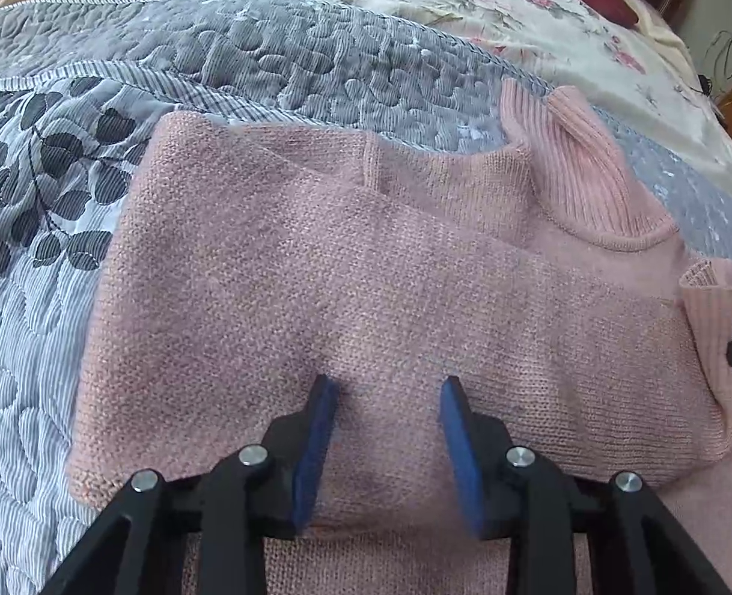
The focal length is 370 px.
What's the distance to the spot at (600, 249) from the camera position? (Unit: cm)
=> 20.3 cm
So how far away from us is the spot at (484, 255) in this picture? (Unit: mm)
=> 158 mm
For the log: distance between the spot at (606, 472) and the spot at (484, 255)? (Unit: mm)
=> 114 mm
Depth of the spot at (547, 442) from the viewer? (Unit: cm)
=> 12.3 cm
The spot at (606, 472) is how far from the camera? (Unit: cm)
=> 12.2 cm
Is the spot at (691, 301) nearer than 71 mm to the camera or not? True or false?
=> false
